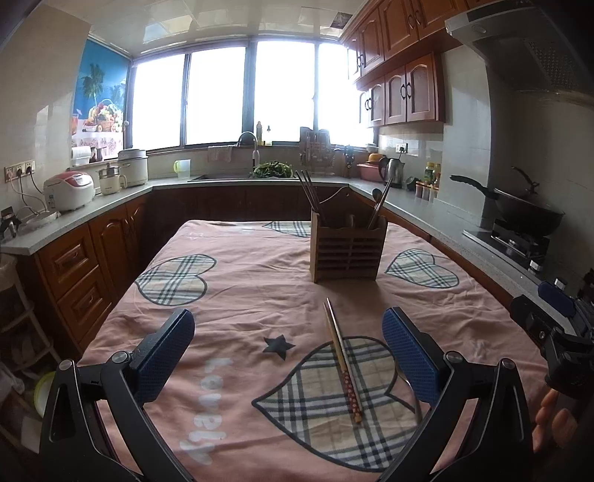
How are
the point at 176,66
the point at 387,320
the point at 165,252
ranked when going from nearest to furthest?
the point at 387,320 → the point at 165,252 → the point at 176,66

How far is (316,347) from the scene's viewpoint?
293 millimetres

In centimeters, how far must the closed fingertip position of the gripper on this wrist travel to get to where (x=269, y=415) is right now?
16.4

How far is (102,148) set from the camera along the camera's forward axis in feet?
4.694

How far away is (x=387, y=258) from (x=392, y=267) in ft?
0.143

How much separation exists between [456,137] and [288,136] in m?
1.602

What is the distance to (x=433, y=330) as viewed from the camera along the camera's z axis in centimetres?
30.1

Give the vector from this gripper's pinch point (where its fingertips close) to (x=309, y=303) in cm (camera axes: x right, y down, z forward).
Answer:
(4.1, 7.1, 26.1)

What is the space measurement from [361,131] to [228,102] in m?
1.380

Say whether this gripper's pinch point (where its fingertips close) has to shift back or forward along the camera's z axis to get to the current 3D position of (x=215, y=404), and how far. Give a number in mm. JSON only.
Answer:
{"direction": "forward", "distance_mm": 70}

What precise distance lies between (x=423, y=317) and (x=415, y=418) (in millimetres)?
197

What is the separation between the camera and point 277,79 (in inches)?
73.27

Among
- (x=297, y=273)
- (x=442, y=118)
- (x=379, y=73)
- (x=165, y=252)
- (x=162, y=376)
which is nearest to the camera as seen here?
(x=162, y=376)

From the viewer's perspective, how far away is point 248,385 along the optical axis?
232 mm

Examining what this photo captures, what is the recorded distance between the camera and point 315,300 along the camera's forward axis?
0.399 meters

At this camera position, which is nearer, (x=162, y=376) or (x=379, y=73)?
(x=162, y=376)

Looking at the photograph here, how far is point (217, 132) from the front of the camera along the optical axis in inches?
79.51

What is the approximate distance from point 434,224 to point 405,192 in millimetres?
785

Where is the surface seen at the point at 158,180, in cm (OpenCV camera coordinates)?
(-110.2, -54.2, 171.4)

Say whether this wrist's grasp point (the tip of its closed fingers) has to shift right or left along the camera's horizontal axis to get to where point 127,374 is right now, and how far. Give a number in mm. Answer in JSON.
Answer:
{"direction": "left", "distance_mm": 55}

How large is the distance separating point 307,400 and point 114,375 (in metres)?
0.229

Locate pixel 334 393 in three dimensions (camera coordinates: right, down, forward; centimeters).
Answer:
(5.7, 17.7, 22.5)

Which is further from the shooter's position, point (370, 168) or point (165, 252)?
point (370, 168)

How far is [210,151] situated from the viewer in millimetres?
1872

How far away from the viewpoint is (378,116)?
1.483 metres

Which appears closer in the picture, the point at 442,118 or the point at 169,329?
the point at 169,329

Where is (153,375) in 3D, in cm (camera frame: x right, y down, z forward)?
(-5.0, 5.0, 6.5)
